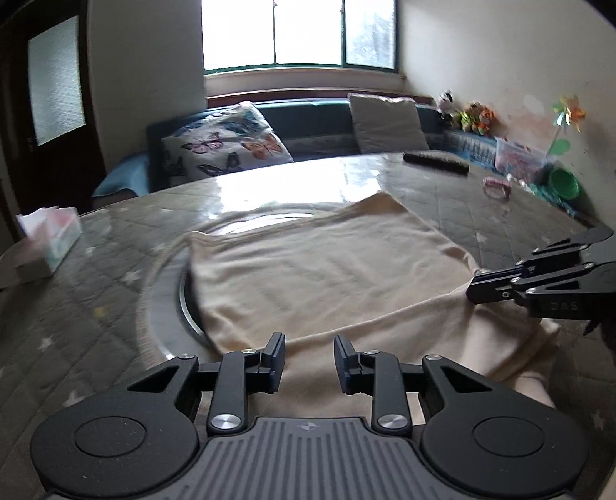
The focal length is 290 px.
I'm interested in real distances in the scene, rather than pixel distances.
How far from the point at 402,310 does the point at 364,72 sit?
2998 millimetres

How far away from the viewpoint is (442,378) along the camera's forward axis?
7.7 centimetres

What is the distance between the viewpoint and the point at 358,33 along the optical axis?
2.187 m

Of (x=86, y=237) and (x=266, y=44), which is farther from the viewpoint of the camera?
(x=266, y=44)

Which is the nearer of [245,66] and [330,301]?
[330,301]

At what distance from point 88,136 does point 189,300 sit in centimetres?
204.1

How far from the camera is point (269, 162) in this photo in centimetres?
147.6

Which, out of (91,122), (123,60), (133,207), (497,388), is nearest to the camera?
(497,388)

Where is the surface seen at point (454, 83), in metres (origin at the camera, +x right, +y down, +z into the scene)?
(1.318, -1.706, 1.946)

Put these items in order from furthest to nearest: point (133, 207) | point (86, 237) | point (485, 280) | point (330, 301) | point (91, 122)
point (91, 122), point (133, 207), point (86, 237), point (330, 301), point (485, 280)

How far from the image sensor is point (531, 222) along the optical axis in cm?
39.0

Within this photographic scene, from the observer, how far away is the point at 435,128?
206.4 centimetres

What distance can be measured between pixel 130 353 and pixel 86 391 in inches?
2.20

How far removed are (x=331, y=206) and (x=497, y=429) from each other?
15.26 inches

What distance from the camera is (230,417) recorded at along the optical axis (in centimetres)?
6.3

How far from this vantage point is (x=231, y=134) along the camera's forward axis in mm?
1422

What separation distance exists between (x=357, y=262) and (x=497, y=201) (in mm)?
367

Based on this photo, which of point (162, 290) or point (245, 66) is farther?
point (245, 66)

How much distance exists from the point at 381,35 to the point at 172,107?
7.782 feet

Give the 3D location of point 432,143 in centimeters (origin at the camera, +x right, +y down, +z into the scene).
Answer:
(102.8, -107.2, 208.9)

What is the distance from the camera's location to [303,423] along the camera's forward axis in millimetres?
60

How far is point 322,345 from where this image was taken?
194mm

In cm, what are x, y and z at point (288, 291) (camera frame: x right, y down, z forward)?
(-2.1, 2.0, 26.5)
